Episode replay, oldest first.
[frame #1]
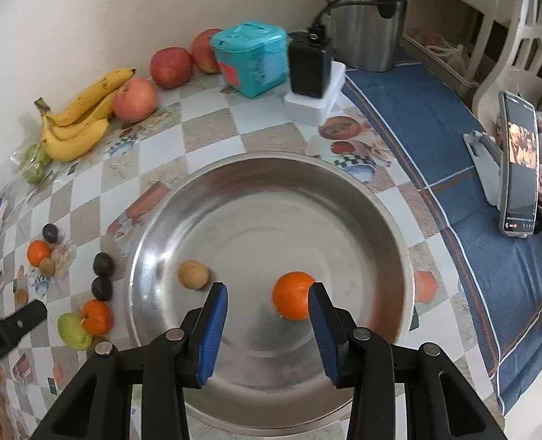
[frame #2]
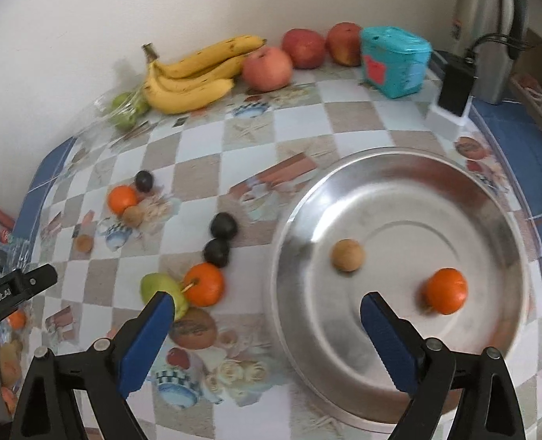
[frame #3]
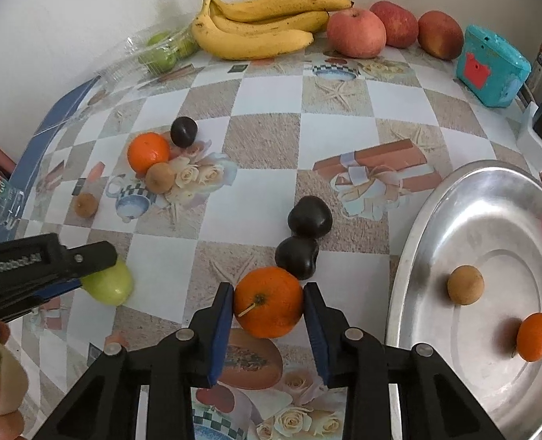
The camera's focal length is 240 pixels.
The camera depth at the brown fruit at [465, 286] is 108mm.
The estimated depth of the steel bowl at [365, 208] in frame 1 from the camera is 191mm.
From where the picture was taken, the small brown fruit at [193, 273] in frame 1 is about 189mm away.
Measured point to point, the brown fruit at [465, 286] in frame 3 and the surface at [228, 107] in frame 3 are 249mm apart.
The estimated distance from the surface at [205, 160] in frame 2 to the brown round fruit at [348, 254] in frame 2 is 202mm.
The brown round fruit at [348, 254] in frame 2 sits 177mm from the camera.
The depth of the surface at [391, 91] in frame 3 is 201mm.
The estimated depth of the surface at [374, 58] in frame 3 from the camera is 230mm.
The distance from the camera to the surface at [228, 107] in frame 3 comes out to 222mm.
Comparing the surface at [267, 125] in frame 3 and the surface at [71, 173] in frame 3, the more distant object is the surface at [71, 173] in frame 3.
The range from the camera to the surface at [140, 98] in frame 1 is 277mm.
